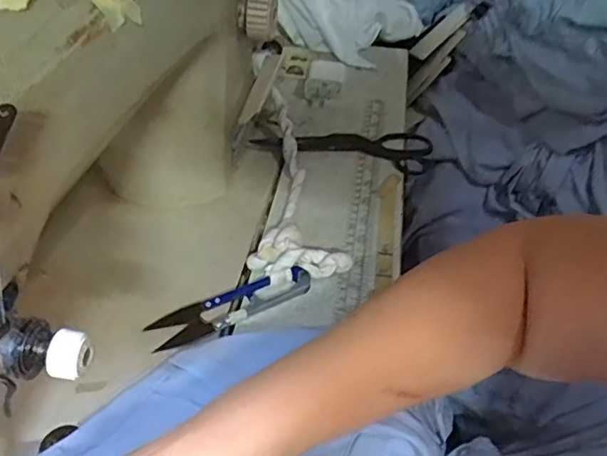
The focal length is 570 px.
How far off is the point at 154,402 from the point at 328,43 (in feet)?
1.64

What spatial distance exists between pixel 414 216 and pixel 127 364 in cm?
35.7

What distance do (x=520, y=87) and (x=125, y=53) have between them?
0.45 meters

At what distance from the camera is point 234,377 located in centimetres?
33.7

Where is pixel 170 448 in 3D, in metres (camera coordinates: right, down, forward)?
(-0.058, 0.096, 0.246)

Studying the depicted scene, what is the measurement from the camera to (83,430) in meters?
0.32

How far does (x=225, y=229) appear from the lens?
471 mm

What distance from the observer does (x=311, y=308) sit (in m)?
0.41

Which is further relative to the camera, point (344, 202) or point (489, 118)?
point (489, 118)

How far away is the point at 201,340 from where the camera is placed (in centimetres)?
37.7

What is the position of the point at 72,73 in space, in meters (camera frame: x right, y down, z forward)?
(-0.100, -0.067, 0.245)

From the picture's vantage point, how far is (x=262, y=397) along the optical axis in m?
0.27

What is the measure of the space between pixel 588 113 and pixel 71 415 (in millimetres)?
508

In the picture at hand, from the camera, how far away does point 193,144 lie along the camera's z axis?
447mm

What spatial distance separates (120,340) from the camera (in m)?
0.38

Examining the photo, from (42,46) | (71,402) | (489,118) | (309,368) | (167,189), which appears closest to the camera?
(42,46)

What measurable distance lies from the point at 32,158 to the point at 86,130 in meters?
0.04

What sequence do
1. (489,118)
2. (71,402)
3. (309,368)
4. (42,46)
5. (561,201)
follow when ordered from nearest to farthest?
(42,46)
(309,368)
(71,402)
(561,201)
(489,118)

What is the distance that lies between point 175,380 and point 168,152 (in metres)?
0.19

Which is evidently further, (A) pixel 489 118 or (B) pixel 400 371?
(A) pixel 489 118

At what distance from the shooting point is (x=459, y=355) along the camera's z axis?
30.8cm

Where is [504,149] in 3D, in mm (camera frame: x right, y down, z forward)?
(215, -84, 606)

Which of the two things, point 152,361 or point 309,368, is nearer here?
point 309,368
